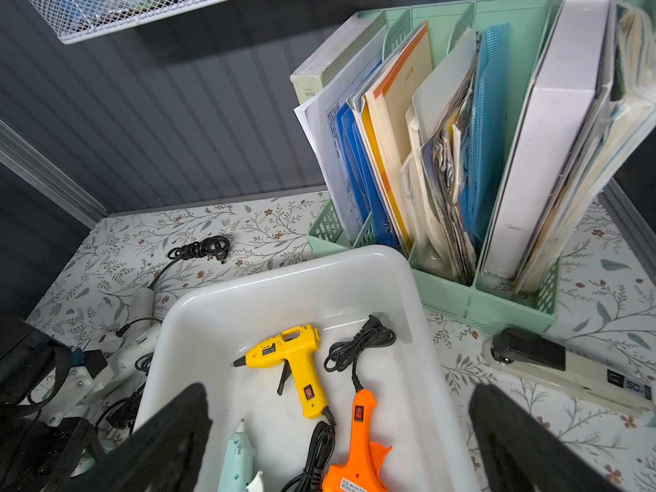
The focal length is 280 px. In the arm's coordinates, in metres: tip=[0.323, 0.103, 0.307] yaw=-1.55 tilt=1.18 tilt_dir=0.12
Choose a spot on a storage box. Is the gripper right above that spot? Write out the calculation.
Storage box: at (328, 292)
Spot straight below the gripper: (401, 465)
Gap right in the image ≈ -0.073 m
Gap up in the image ≈ 0.171 m
Image right, in the arm's axes = (cos(yaw), sin(yaw)) = (cos(-1.55), sin(-1.55)) = (0.021, -1.000)
Image up, in the arm's axes = (-sin(yaw), cos(yaw)) = (1.000, 0.021)
Move = gap right * image right + gap up * image up = -0.073 * (0.021, -1.000) + 0.171 * (1.000, 0.021) = (0.169, 0.077) m
New position = tip + move = (0.323, 0.103) + (0.169, 0.077) = (0.492, 0.180) m
Length of the move = sqrt(0.169^2 + 0.077^2) = 0.186 m
Lined up (within 0.02 m)? 0.186 >= 0.02, so no
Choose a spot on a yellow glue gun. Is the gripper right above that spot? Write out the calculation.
Yellow glue gun: at (292, 347)
Spot straight below the gripper: (401, 465)
Gap right in the image ≈ -0.135 m
Gap up in the image ≈ 0.123 m
Image right, in the arm's axes = (cos(yaw), sin(yaw)) = (cos(-1.55), sin(-1.55)) = (0.021, -1.000)
Image up, in the arm's axes = (-sin(yaw), cos(yaw)) = (1.000, 0.021)
Move = gap right * image right + gap up * image up = -0.135 * (0.021, -1.000) + 0.123 * (1.000, 0.021) = (0.120, 0.138) m
New position = tip + move = (0.323, 0.103) + (0.120, 0.138) = (0.443, 0.241) m
Length of the move = sqrt(0.120^2 + 0.138^2) = 0.183 m
Lined up (within 0.02 m)? 0.183 >= 0.02, so no
